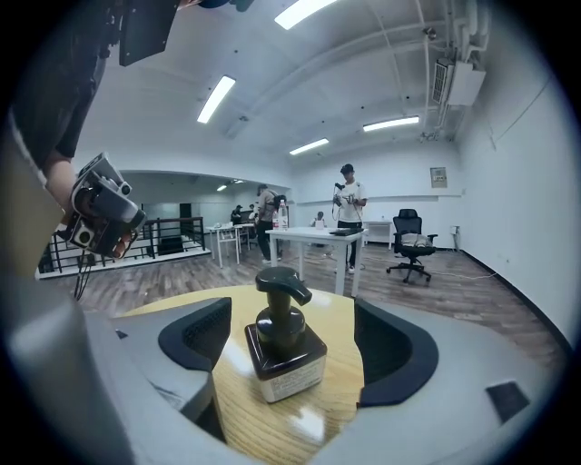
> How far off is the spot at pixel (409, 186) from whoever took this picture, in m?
3.17 m
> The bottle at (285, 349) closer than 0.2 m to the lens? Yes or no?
yes
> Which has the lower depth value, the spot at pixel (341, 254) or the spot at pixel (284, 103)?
the spot at pixel (341, 254)
